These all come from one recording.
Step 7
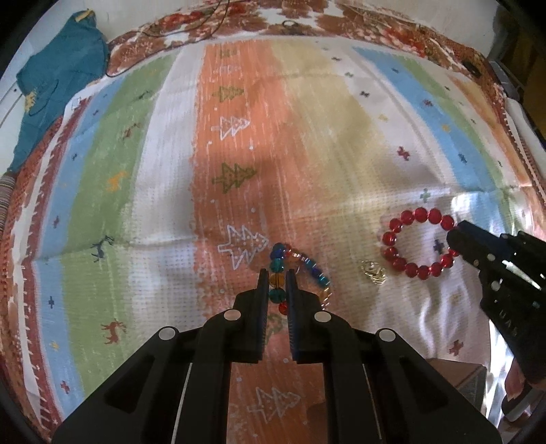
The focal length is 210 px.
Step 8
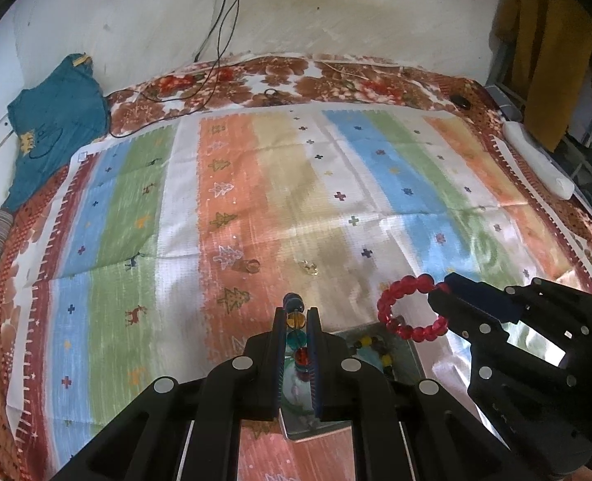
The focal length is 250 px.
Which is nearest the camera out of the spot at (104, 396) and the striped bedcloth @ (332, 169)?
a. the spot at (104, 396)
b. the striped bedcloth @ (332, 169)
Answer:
a. the spot at (104, 396)
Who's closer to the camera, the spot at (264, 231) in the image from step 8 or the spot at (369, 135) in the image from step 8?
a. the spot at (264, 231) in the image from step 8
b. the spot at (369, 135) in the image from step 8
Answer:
a. the spot at (264, 231) in the image from step 8
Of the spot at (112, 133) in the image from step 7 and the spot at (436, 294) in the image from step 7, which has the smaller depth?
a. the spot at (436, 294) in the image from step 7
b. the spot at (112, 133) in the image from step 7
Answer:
a. the spot at (436, 294) in the image from step 7
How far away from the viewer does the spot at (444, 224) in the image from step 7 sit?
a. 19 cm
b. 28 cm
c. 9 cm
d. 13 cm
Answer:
d. 13 cm
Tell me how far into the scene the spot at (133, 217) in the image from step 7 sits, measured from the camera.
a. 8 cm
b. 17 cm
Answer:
b. 17 cm
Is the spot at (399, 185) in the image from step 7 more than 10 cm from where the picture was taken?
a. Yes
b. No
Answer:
a. Yes
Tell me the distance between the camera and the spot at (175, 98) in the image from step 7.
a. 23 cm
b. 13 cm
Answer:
a. 23 cm
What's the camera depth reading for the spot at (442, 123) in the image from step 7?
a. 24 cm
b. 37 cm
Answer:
a. 24 cm
